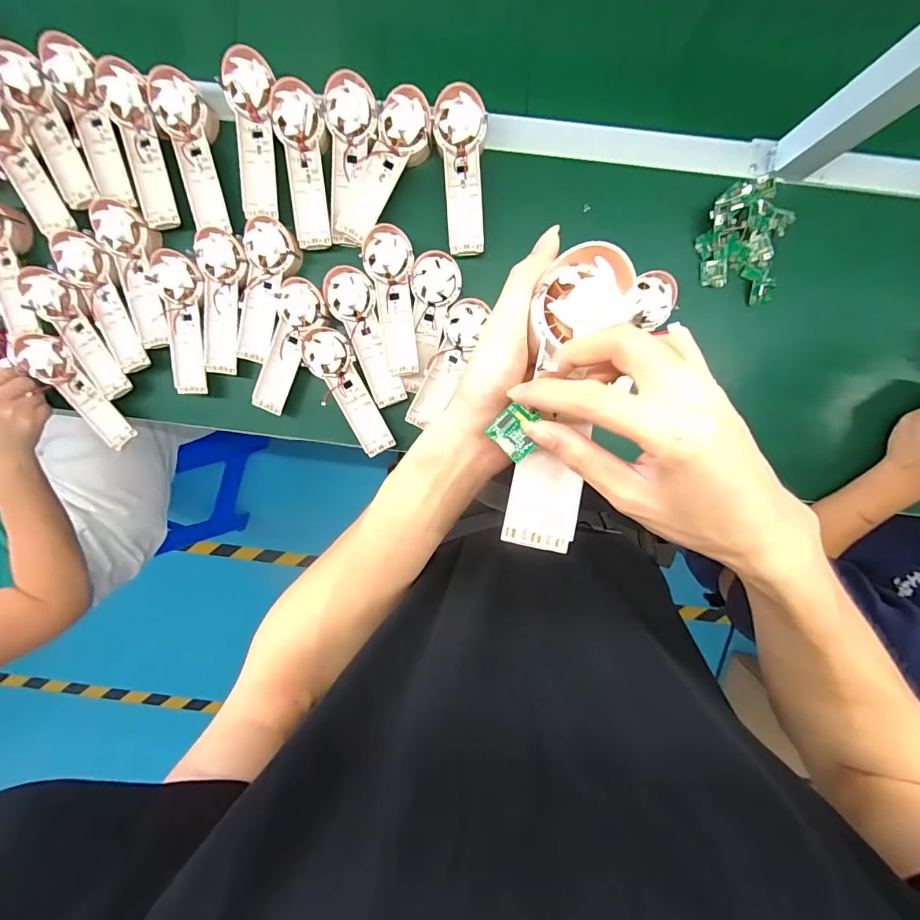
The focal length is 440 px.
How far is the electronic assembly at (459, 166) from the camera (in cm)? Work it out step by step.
Endpoints: (458, 82), (458, 256)
Physical size ≈ 20.9 cm
Size in pixels = 256 − 82 = 174 px
Distance = focal length × physical size ÷ size in pixels = 440 × 20.9 ÷ 174 = 52.9 cm
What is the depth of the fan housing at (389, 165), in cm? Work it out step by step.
Endpoints: (421, 92), (354, 245)
Physical size ≈ 20.1 cm
Size in pixels = √((421 − 354)² + (245 − 92)²) = 167 px
Distance = focal length × physical size ÷ size in pixels = 440 × 20.1 ÷ 167 = 53.0 cm
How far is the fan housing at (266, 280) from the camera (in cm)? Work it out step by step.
Endpoints: (269, 216), (262, 363)
Physical size ≈ 18.6 cm
Size in pixels = √((269 − 262)² + (363 − 216)²) = 147 px
Distance = focal length × physical size ÷ size in pixels = 440 × 18.6 ÷ 147 = 55.7 cm
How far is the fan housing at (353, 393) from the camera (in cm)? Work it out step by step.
Endpoints: (314, 328), (377, 455)
Physical size ≈ 18.5 cm
Size in pixels = √((377 − 314)² + (455 − 328)²) = 142 px
Distance = focal length × physical size ÷ size in pixels = 440 × 18.5 ÷ 142 = 57.3 cm
